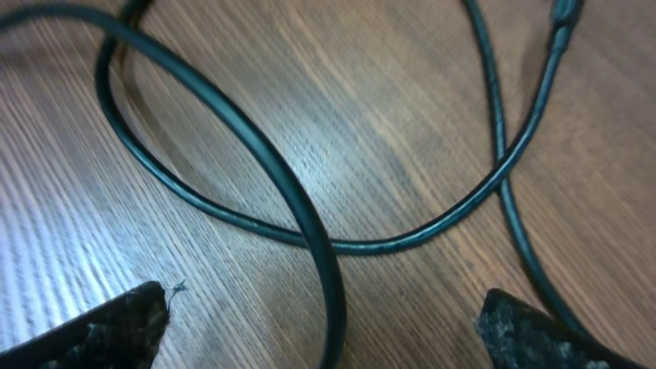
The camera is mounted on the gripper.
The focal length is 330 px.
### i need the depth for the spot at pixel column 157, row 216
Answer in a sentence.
The spot at pixel column 157, row 216 sits about 14.3 cm away.

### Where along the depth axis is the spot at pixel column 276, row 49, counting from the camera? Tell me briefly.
Maybe 16.0 cm.

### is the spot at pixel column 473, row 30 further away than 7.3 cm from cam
Yep

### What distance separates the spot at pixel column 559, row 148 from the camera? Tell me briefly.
14.5 cm or so.

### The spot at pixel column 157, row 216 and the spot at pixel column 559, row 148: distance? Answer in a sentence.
The distance is about 17.8 cm.

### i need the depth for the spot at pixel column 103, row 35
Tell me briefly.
16.5 cm or so.

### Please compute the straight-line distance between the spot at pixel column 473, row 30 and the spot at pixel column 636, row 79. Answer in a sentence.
That's roughly 7.7 cm.

